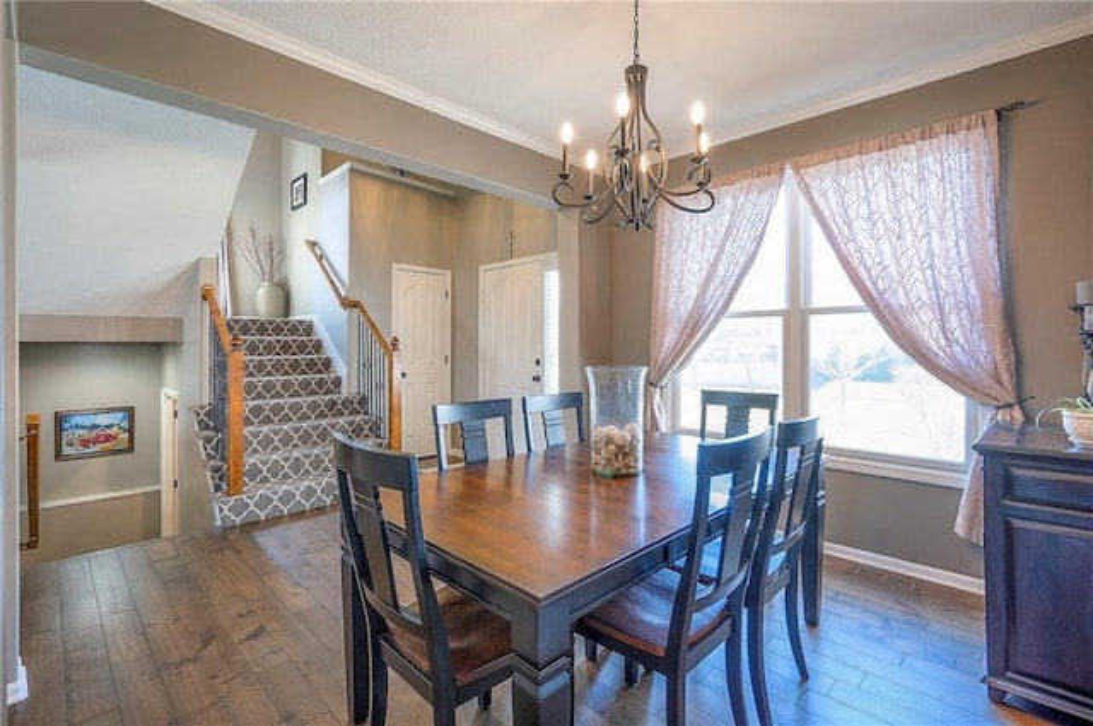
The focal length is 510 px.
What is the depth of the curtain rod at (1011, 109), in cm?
251.1
